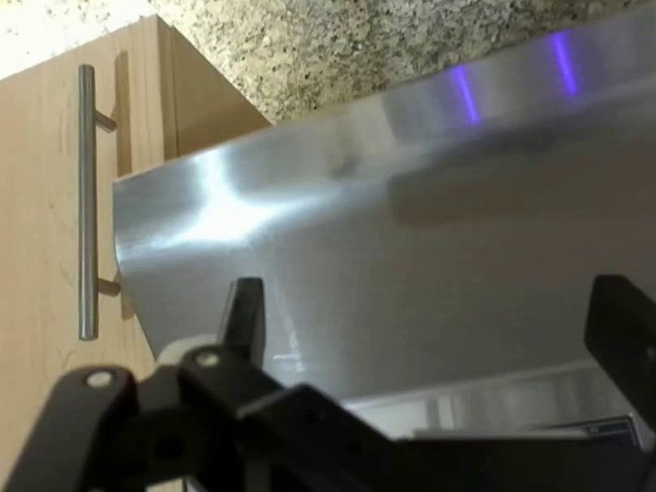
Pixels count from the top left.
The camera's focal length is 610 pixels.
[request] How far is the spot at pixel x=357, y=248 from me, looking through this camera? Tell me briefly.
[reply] Roughly 23.3 centimeters from the viewpoint.
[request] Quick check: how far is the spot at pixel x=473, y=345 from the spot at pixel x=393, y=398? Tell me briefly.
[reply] About 6.2 centimeters apart.
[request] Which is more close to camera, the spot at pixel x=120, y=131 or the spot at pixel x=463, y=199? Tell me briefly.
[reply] The spot at pixel x=463, y=199, I think.
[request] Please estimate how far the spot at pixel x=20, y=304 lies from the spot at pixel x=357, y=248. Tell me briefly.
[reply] Approximately 31.5 centimeters.
